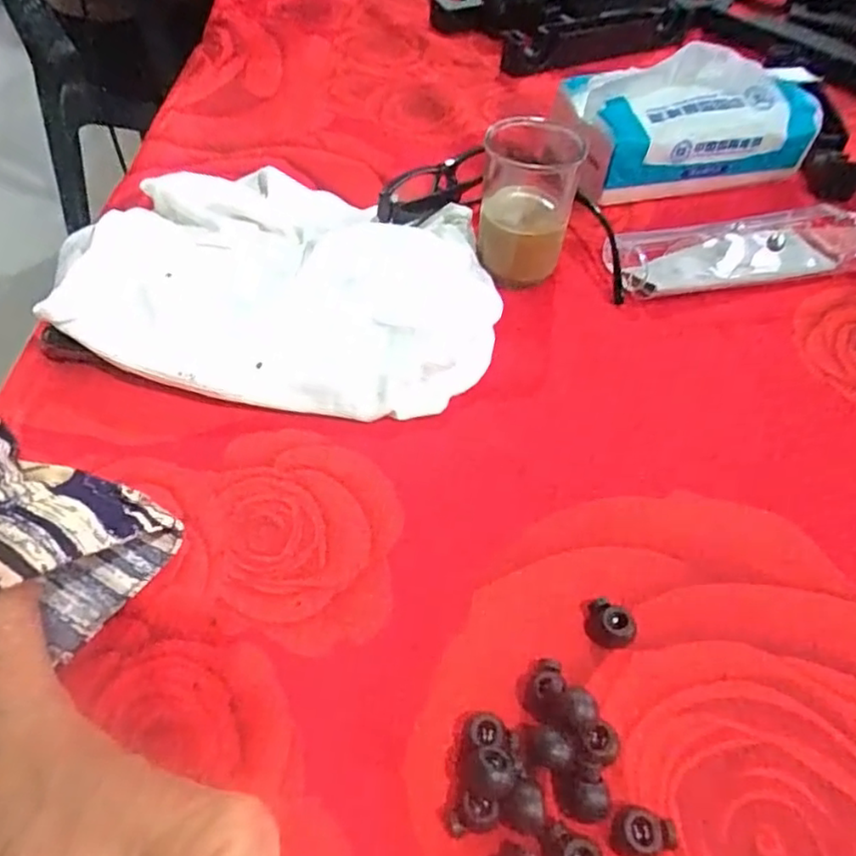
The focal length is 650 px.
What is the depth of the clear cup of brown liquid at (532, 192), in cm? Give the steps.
Edges: (537, 117), (524, 287)
Physical size ~ 9.7 cm
Size in pixels = sqrt((537 - 524)**2 + (287 - 117)**2) = 170 px
Distance = focal length * physical size / size in pixels = 650 * 9.7 / 170 = 37.1 cm
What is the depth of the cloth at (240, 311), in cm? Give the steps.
Edges: (59, 252), (495, 341)
Physical size ~ 24.4 cm
Size in pixels = sqrt((495 - 59)**2 + (341 - 252)**2) = 445 px
Distance = focal length * physical size / size in pixels = 650 * 24.4 / 445 = 35.6 cm
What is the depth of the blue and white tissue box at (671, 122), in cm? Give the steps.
Edges: (551, 118), (810, 74)
Physical size ~ 17.5 cm
Size in pixels = sqrt((810 - 551)**2 + (118 - 74)**2) = 263 px
Distance = focal length * physical size / size in pixels = 650 * 17.5 / 263 = 43.3 cm
